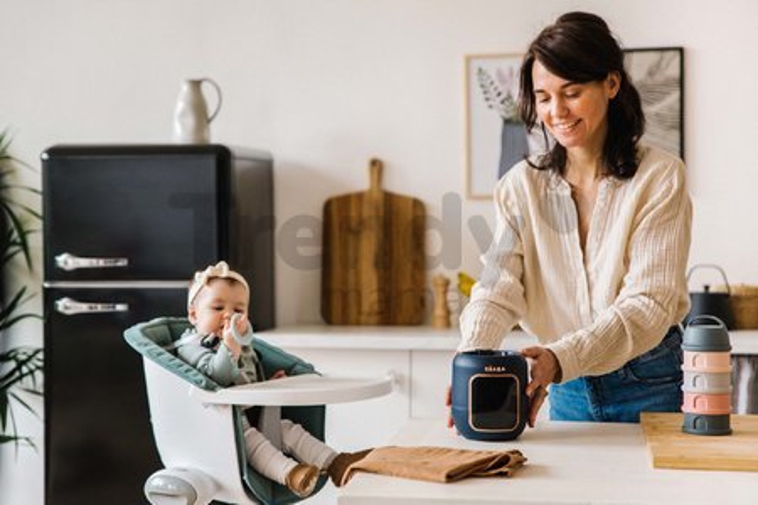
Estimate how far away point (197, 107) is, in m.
4.363
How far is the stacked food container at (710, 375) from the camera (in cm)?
212.7
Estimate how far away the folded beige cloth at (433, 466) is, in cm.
186.9
